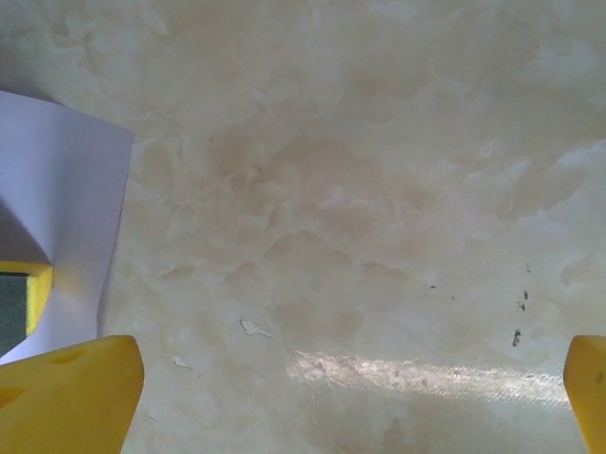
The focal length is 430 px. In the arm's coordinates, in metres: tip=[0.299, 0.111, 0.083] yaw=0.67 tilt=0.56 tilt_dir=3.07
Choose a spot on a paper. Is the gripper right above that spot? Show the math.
Paper: at (64, 159)
Going straight down, the gripper lands at: (437, 274)
Offset right in the picture ≈ -0.207 m
Offset up in the picture ≈ 0.044 m
Picture right, in the arm's axes = (cos(yaw), sin(yaw)) = (cos(0.67), sin(0.67)) = (0.784, 0.621)
Picture up, in the arm's axes = (-sin(yaw), cos(yaw)) = (-0.621, 0.784)
Move = offset right × picture right + offset up × picture up = -0.207 × (0.784, 0.621) + 0.044 × (-0.621, 0.784) = (-0.190, -0.094) m
Goal = tip + move = (0.299, 0.111) + (-0.190, -0.094) = (0.109, 0.017) m
Length of the move = √((-0.190)² + (-0.094)²) = 0.212 m
Lined up (within 0.02 m)? 0.212 ≥ 0.02, so no
